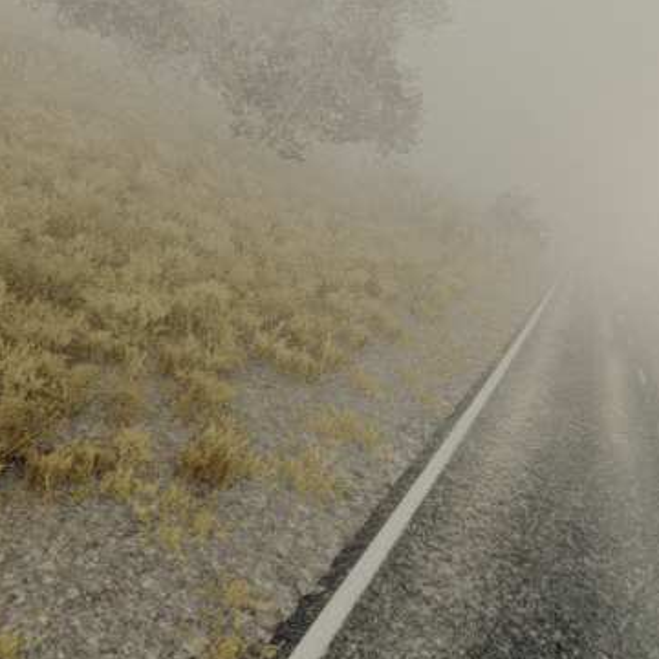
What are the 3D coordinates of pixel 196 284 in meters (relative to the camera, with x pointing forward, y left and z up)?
(8.24, 1.70, 0.64)

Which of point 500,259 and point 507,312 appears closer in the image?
point 507,312

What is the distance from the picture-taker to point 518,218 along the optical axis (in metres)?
31.6

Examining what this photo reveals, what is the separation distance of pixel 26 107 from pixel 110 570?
40.5ft

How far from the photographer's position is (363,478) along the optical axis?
6429 mm

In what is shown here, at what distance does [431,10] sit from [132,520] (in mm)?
26381

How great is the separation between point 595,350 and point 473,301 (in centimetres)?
416

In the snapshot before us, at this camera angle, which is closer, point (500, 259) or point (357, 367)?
point (357, 367)

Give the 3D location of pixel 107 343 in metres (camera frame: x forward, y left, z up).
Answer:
(6.49, 2.20, -0.11)

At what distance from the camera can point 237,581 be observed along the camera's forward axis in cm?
442

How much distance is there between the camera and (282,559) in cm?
498

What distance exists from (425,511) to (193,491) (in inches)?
90.1

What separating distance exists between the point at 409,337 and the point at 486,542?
5656mm

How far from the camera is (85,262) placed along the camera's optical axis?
7839 mm

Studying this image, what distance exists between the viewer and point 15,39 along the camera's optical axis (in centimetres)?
1932

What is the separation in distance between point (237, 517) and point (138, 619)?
124cm

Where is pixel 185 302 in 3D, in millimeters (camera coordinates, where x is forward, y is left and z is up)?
(7724, 1716, 366)

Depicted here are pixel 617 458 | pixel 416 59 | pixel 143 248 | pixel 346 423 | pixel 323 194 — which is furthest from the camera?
pixel 416 59

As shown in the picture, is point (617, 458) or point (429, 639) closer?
point (429, 639)

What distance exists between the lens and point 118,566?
4.38 metres

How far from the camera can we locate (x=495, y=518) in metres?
6.34

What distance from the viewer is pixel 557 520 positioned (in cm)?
679

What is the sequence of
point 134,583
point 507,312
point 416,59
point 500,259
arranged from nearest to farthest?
point 134,583, point 507,312, point 500,259, point 416,59
